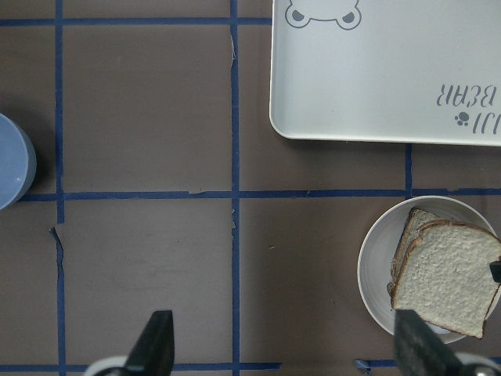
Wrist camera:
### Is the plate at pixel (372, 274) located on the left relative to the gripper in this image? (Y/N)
N

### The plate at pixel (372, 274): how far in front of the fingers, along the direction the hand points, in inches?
12.9

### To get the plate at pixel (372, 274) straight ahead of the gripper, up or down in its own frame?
down

